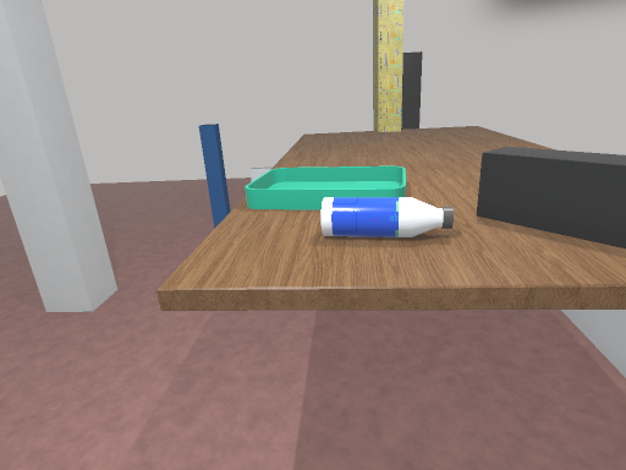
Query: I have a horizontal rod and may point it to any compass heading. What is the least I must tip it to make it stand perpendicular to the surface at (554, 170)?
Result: 0 deg
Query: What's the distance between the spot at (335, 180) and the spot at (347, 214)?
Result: 35.7 centimetres
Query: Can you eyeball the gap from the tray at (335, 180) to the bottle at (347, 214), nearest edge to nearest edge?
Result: 9.4 centimetres
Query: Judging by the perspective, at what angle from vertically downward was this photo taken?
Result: 69 deg
